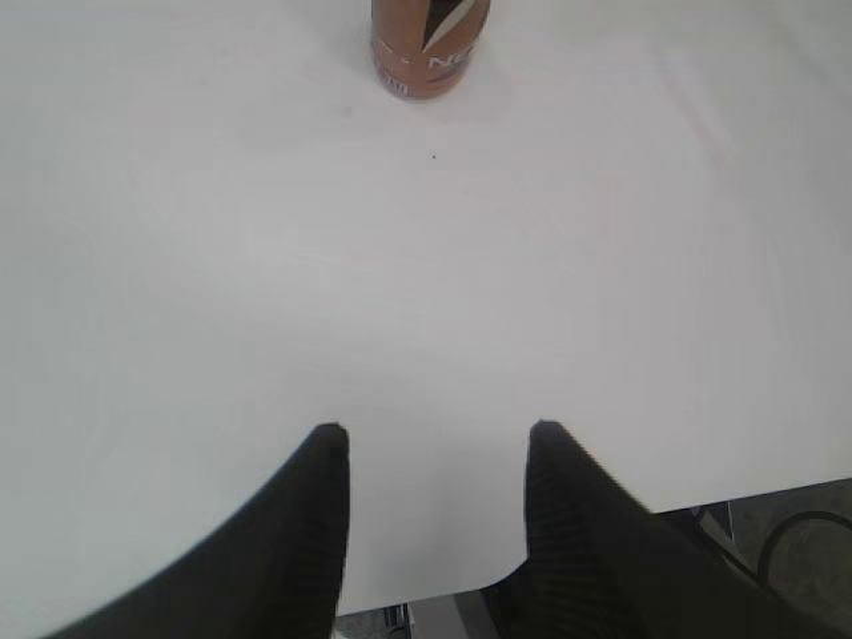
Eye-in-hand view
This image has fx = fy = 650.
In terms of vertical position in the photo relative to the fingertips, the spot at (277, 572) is further down.
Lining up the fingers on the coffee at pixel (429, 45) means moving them 0.2 cm to the left and 7.2 cm up.
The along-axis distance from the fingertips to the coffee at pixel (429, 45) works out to 22.9 cm.
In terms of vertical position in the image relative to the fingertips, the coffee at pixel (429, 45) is further up.
